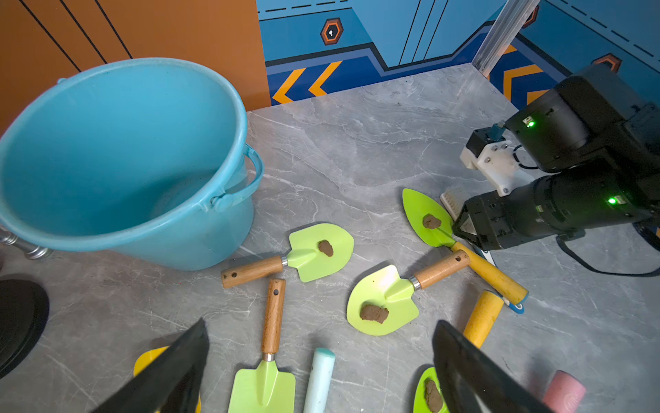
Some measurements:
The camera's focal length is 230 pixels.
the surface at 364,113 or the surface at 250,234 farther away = surface at 364,113
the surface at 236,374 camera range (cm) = 27.2
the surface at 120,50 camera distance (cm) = 34.0
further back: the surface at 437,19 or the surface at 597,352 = surface at 437,19
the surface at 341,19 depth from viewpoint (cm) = 42.5
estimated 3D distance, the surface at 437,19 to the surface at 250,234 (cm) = 57.4
